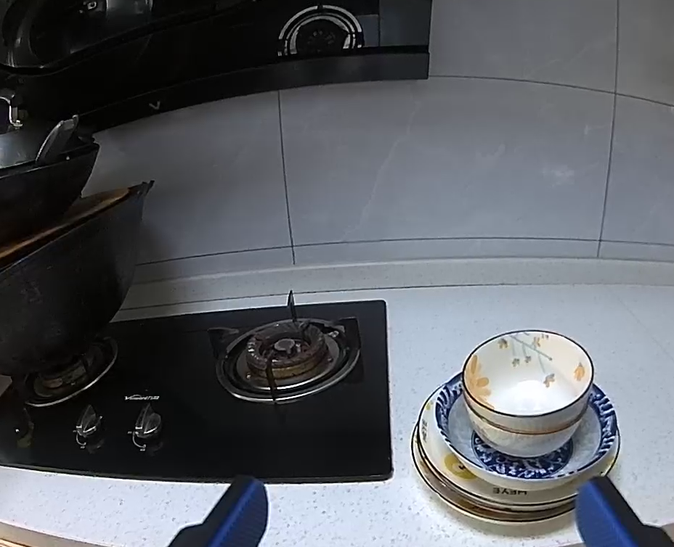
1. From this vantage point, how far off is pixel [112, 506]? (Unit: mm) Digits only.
413
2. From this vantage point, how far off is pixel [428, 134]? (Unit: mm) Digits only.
743
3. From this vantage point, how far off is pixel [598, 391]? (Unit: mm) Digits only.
372
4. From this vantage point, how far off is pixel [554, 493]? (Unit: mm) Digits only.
307
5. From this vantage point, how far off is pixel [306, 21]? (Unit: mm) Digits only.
616
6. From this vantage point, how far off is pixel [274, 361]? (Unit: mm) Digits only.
603
